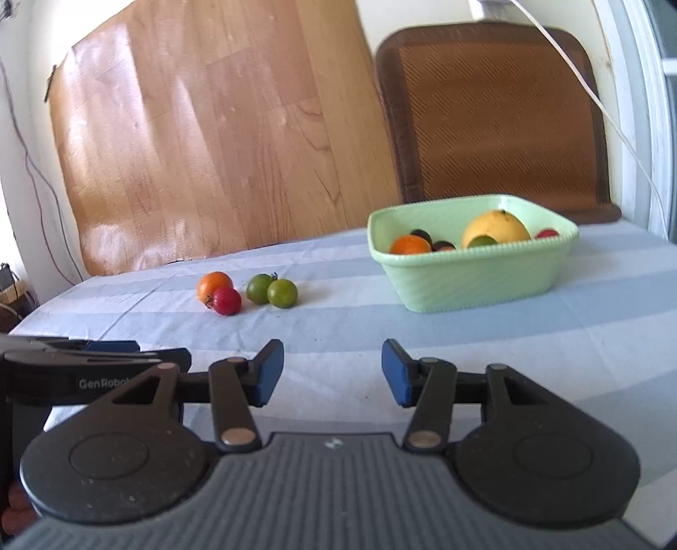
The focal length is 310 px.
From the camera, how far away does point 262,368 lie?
0.10m

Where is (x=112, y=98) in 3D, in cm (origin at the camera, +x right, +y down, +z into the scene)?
(-45.0, -35.7, 46.1)

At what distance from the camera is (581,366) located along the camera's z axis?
13.8cm

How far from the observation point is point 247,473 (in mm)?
46

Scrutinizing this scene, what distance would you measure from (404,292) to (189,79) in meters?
0.51

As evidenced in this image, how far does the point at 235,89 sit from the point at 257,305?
36.8 cm

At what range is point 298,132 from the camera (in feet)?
1.50

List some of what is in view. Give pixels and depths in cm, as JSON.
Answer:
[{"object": "green bowl", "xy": [470, 271], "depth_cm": 20.1}]

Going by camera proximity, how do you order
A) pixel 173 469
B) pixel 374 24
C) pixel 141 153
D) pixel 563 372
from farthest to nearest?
pixel 141 153 → pixel 374 24 → pixel 563 372 → pixel 173 469

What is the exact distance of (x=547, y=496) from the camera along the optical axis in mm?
34

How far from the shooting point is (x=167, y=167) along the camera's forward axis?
51.6 cm

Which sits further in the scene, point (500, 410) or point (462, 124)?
point (462, 124)

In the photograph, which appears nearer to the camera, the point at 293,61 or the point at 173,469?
the point at 173,469

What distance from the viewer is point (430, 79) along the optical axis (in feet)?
1.20

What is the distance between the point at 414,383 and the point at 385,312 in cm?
15.7

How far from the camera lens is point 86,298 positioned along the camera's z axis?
0.46 metres

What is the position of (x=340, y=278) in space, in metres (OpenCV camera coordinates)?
(0.010, 0.007, 0.331)

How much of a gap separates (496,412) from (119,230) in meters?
0.75
